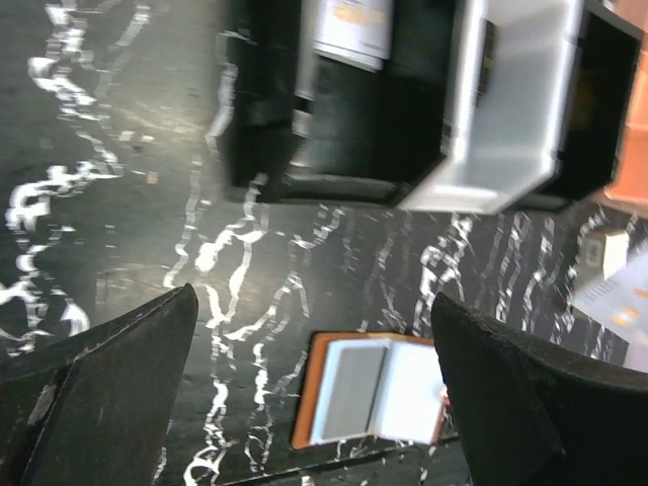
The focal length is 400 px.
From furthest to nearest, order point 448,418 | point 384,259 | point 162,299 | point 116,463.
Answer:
point 448,418 → point 384,259 → point 162,299 → point 116,463

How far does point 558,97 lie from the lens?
0.317m

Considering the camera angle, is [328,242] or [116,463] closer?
[116,463]

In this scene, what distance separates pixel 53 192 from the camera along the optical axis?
0.223 metres

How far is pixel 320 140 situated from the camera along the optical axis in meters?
0.302

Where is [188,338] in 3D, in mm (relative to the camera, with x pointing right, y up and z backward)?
(-45, -33, -140)

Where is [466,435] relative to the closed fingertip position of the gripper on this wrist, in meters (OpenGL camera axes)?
(0.045, -0.036, 0.036)

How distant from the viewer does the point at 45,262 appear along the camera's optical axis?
0.228m

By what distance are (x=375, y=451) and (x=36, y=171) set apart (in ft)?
1.237

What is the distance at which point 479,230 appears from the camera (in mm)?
418

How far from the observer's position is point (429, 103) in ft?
0.902

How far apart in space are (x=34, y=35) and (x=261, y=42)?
0.128 meters

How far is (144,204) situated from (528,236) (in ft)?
1.369

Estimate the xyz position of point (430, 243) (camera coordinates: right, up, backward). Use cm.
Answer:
(11.0, 0.2, -38.5)

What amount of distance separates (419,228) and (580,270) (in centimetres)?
30.9

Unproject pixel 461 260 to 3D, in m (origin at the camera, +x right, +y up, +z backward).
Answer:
(0.150, -0.015, -0.412)

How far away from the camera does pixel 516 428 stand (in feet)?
0.277

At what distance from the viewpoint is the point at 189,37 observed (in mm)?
245

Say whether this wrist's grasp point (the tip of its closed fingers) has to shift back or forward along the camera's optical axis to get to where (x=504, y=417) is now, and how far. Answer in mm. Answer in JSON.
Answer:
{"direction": "back", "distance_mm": 59}

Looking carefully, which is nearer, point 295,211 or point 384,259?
point 295,211

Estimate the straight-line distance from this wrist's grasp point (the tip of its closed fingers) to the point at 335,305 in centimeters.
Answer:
19.4

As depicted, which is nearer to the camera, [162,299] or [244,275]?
[162,299]

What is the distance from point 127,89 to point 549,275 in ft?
1.668

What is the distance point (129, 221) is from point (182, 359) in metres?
0.144

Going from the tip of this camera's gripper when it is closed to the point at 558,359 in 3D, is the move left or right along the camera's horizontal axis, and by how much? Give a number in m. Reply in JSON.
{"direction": "right", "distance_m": 0.051}

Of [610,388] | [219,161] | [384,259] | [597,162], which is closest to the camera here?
[610,388]

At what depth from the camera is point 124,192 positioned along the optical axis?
0.242m
